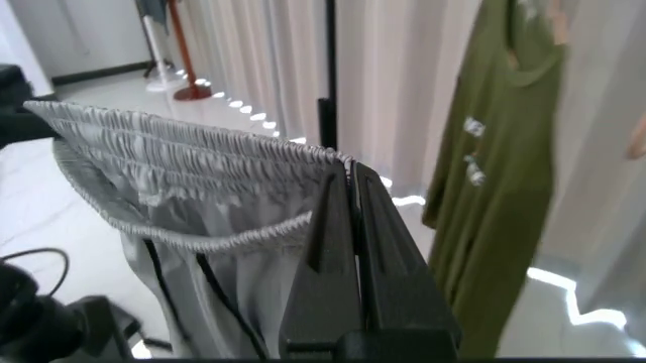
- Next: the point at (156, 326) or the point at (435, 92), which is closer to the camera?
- The point at (156, 326) is closer.
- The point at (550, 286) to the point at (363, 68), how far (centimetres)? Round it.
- roughly 118 centimetres
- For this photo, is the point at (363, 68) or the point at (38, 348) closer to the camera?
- The point at (38, 348) sits closer.
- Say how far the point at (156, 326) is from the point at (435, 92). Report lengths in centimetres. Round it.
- They're about 133 centimetres apart.
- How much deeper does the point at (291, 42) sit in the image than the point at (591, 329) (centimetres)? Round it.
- The point at (291, 42) sits 89 centimetres further back.
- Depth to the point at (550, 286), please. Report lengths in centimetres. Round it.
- Maybe 116 centimetres.
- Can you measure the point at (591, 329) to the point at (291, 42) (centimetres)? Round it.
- Just about 188 centimetres.
